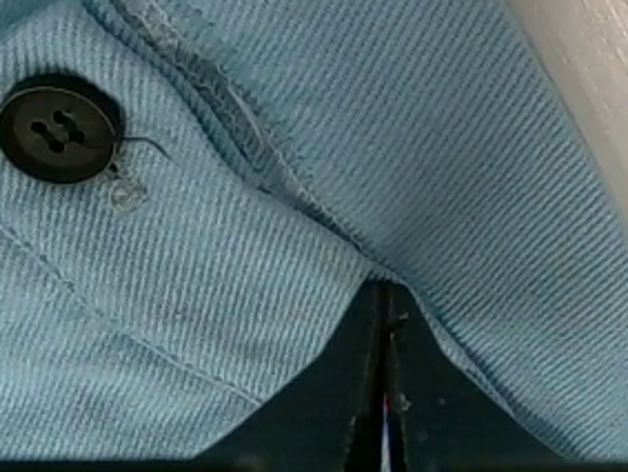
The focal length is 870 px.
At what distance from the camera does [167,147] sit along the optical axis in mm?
135

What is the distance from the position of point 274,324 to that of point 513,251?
42 millimetres

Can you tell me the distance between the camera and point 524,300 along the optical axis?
0.14 metres

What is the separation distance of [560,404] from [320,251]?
52 mm

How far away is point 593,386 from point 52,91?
0.335 ft

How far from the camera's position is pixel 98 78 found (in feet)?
0.43

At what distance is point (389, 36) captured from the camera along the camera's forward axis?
0.12 m

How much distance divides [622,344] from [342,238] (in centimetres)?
5.2

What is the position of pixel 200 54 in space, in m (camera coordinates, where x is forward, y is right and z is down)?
(0.128, -0.016, -0.027)

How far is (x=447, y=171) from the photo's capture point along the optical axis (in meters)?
0.13

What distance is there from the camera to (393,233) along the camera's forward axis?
140 mm

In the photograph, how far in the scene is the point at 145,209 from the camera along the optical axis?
0.14 m

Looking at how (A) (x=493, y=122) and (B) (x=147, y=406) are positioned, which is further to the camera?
(B) (x=147, y=406)

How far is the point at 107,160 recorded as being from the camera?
0.14m

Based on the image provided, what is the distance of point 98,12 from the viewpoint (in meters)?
0.13

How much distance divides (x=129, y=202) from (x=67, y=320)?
28mm

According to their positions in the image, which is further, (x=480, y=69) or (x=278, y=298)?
(x=278, y=298)

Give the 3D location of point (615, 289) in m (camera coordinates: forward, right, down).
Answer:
(0.140, 0.050, 0.009)

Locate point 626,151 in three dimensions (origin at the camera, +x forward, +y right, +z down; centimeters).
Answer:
(12.8, 4.8, -1.3)

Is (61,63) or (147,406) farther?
(147,406)

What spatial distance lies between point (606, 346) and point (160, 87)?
85mm
